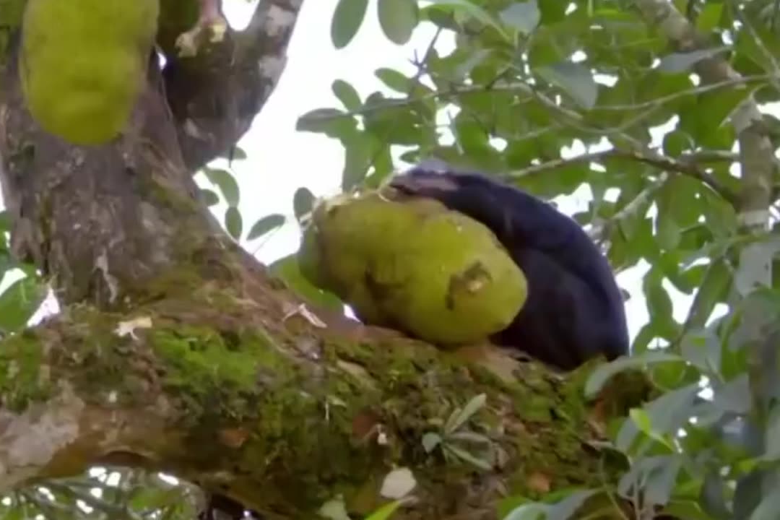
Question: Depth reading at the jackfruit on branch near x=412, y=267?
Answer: It's about 343 cm away.

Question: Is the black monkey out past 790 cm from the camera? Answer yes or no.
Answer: No.

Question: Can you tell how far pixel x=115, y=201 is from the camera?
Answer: Estimated at 358 cm.

